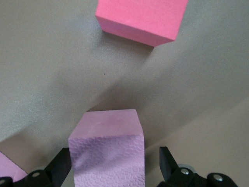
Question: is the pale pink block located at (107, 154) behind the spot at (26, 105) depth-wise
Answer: No.

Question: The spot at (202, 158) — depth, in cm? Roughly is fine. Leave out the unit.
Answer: 20

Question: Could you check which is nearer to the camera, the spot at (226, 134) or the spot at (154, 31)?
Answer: spot at (154, 31)

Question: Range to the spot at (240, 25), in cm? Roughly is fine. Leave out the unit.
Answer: 16

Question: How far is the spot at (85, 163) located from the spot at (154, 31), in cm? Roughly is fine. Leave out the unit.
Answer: 11

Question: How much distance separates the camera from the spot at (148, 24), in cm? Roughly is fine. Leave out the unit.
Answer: 10

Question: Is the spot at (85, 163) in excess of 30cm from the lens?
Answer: No.

